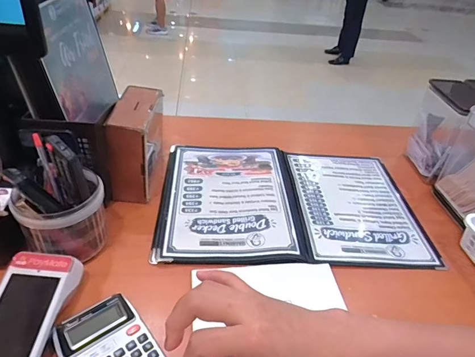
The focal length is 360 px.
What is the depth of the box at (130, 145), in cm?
64.8
